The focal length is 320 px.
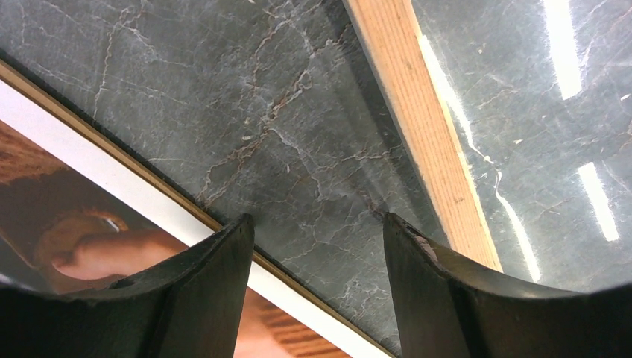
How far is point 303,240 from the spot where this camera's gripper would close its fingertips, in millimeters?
15

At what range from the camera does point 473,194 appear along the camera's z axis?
12.8 centimetres

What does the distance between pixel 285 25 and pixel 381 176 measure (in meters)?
0.072

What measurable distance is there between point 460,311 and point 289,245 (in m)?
0.101

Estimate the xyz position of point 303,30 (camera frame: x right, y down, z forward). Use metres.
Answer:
(-0.006, -0.054, 0.117)

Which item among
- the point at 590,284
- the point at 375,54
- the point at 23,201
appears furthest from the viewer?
the point at 590,284

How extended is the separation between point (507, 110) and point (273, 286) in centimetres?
13.3

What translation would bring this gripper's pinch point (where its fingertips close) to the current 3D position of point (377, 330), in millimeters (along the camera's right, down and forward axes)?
(34, 67, 33)

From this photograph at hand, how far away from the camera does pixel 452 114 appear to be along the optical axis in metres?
0.129

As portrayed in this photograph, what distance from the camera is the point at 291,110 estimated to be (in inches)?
5.09

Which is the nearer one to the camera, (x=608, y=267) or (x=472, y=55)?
(x=472, y=55)

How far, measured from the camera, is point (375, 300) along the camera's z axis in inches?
6.80

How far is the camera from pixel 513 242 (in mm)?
155

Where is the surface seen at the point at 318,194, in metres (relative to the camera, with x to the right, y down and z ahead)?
(-0.001, 0.006, 0.146)

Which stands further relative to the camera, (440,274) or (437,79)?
(437,79)

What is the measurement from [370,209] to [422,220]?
0.083 feet

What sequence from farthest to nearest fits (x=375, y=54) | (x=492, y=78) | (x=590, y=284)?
(x=590, y=284), (x=492, y=78), (x=375, y=54)

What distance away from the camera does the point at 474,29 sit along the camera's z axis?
0.379 feet

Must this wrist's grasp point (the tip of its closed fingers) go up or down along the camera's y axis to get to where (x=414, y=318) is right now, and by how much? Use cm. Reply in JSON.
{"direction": "down", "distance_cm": 2.5}

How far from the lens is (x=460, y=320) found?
0.067 m

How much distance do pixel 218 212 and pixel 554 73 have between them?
15.1 cm

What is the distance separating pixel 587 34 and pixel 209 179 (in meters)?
0.158

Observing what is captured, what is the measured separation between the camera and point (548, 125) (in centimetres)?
13.0

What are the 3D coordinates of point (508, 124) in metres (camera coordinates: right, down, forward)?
(0.077, -0.022, 0.131)

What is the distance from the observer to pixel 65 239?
15.4 cm

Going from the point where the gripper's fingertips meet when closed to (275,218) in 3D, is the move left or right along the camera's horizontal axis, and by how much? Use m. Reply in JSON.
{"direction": "left", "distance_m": 0.019}
